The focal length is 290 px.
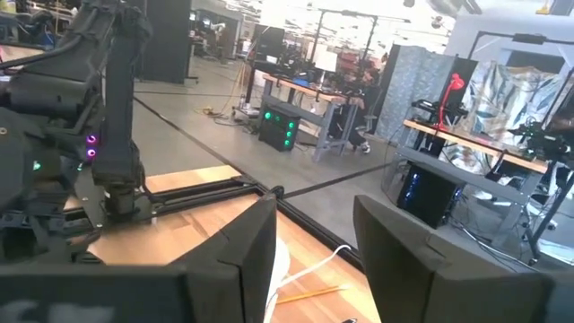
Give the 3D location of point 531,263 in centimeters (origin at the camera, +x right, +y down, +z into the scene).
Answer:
(213.3, 90.0, 248.9)

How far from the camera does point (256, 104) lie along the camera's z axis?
4.602m

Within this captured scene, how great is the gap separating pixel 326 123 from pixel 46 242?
11.130 ft

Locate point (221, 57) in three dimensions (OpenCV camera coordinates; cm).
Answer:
(-113.2, -180.0, 510.1)

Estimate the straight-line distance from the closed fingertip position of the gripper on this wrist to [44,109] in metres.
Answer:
0.314

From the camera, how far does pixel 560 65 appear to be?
329.2 centimetres

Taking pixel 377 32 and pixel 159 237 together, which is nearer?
pixel 159 237

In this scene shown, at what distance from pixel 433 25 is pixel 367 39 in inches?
40.53

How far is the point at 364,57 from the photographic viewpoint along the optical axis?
3968mm

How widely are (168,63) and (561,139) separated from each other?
514.4 centimetres

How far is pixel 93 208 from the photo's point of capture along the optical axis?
2.014 ft

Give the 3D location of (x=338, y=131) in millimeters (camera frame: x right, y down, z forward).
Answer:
(705, -382, 3897)

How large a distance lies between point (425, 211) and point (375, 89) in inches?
74.55

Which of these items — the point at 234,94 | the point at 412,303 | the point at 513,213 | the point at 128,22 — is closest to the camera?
the point at 412,303

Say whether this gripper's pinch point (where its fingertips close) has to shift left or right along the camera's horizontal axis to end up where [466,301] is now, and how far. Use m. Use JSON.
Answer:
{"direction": "right", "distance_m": 0.019}

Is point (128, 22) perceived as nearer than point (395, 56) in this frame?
Yes

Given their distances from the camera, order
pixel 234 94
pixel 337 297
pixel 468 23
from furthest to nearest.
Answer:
pixel 234 94, pixel 468 23, pixel 337 297

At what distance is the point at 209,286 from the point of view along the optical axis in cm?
4.2

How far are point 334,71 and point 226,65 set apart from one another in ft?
7.681

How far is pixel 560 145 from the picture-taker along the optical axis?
2269mm

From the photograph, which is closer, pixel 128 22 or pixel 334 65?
pixel 128 22

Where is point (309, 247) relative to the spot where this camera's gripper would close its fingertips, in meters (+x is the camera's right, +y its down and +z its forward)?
(0.046, 0.189, 0.578)

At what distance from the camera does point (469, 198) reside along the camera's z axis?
2892 millimetres

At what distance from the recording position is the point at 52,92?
28.7cm

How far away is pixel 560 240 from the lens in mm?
2757

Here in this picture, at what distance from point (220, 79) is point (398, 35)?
3.035 metres

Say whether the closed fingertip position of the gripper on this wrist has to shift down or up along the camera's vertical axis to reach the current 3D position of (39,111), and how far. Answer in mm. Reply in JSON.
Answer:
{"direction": "up", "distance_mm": 66}
